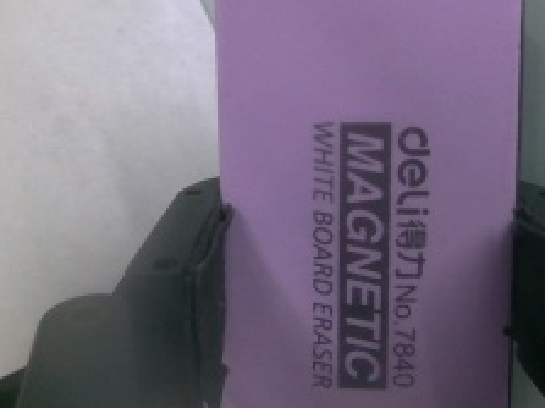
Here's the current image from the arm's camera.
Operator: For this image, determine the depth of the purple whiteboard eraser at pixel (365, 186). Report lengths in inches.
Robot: 3.3 inches
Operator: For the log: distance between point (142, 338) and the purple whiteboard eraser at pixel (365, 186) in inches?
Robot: 1.6 inches
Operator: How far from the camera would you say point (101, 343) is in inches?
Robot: 2.5 inches
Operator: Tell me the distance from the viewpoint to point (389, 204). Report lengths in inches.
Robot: 3.3 inches
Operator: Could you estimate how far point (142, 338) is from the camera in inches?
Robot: 2.9 inches
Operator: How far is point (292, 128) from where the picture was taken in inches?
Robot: 3.3 inches
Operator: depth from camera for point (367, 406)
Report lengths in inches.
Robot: 3.4 inches
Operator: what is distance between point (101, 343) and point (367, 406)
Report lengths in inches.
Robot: 1.8 inches
